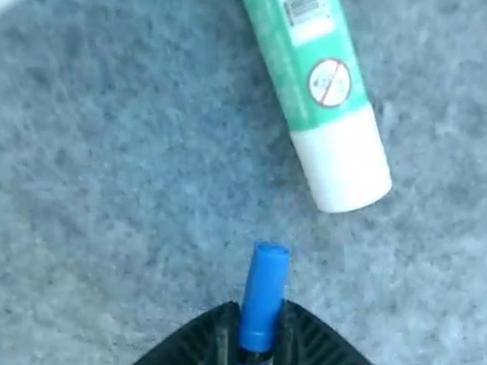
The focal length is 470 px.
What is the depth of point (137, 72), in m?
0.116
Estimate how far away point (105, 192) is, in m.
0.129
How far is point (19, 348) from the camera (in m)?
0.151
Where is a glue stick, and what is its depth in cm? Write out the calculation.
Position in the image: (319, 92)
Endpoints: (279, 100), (360, 73)
Size in pixels = √((360 − 279)² + (100 − 73)²) = 85 px
Actual size ≈ 1.9 cm
Depth = focal length × actual size ÷ size in pixels = 470 × 1.9 ÷ 85 = 10.5 cm
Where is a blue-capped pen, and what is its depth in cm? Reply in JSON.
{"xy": [262, 284], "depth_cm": 11.8}
